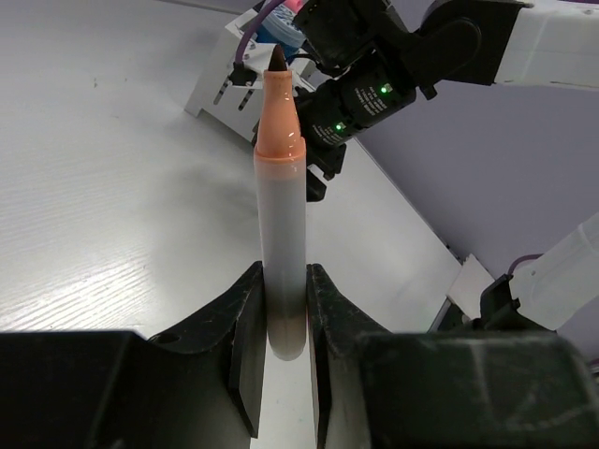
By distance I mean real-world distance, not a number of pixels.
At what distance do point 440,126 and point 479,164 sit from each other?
10.5 centimetres

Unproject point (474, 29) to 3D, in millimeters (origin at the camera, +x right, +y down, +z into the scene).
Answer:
(125, -145, 262)

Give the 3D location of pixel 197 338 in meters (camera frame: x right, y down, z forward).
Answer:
(-0.022, 0.022, 0.075)

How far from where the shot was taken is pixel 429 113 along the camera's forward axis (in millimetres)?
724

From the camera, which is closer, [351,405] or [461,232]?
[351,405]

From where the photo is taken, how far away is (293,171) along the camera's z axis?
0.103 meters

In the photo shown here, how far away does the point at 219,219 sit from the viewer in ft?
1.393

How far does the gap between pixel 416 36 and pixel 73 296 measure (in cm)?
33.5

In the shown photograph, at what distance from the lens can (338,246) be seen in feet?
1.729

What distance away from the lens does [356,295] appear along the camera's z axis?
19.30 inches

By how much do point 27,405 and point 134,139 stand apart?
17.17 inches

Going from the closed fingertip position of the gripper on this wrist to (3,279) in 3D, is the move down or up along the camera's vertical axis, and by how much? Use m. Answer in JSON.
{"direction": "down", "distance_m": 0.020}

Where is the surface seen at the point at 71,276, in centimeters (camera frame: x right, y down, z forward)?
(-18.8, 3.8, 29.7)

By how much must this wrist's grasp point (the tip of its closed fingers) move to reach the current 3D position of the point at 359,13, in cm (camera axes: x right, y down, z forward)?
(5.1, -18.5, 13.4)

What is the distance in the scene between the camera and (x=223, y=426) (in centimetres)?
6.0

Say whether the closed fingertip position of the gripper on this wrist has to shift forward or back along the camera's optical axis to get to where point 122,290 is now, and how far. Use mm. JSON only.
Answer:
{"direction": "forward", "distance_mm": 165}

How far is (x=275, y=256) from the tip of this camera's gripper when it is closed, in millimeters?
33

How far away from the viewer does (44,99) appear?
375 mm

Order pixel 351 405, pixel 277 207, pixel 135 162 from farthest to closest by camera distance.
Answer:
pixel 135 162 → pixel 277 207 → pixel 351 405

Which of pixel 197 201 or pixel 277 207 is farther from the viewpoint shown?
pixel 197 201

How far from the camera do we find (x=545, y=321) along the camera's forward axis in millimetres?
414

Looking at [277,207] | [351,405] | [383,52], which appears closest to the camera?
[351,405]

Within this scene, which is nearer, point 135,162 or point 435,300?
point 135,162

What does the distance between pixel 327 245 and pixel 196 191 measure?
0.192 metres

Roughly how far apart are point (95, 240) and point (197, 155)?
18.1 cm

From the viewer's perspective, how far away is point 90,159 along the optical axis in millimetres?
368
